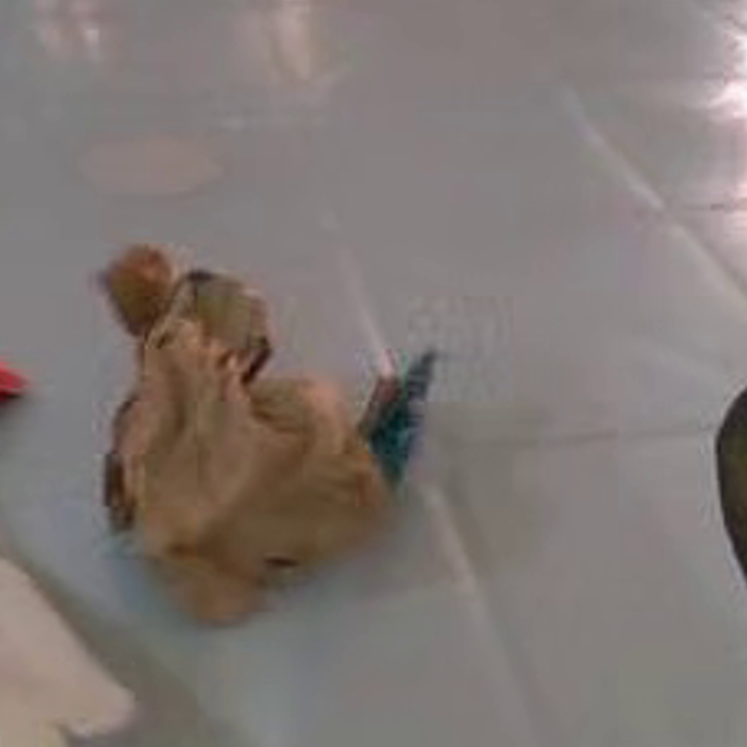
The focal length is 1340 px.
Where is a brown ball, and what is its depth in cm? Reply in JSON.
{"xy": [251, 449], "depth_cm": 25.2}
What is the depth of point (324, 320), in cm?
36.4
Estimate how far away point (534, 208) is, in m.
0.439
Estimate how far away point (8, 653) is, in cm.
23.2
